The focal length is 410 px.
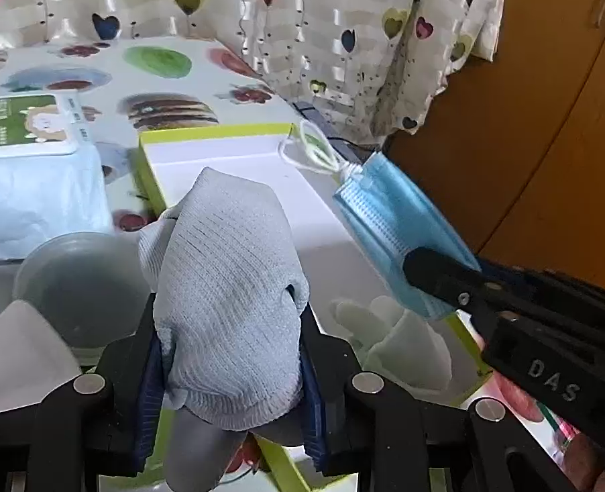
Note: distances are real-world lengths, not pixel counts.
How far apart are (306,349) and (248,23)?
626mm

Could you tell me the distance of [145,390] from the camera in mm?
77

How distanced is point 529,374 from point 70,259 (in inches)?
7.74

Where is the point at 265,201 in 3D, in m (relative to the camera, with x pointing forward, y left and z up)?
(0.123, 0.011, 0.013)

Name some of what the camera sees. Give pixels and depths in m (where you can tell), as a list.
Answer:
- clear plastic bowl (84,286)
- pale grey knitted sock (225,279): 0.093 m
- counter (64,78): 0.387 m
- white glove (400,333): 0.221 m

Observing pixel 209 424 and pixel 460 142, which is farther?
pixel 460 142

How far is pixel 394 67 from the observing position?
2.982ft

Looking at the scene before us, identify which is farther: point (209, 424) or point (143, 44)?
point (143, 44)

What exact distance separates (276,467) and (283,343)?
13.4 cm

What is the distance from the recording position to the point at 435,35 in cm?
79.6

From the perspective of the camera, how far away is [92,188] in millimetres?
223

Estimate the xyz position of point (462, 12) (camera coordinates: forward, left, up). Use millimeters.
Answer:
(744, -370, 480)

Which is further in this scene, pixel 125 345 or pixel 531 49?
pixel 531 49

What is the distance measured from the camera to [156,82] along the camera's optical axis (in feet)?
1.421

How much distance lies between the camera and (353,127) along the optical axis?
3.085 feet

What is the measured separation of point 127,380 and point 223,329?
0.077 feet

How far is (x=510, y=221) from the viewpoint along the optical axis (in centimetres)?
92.4

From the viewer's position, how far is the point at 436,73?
0.854 m
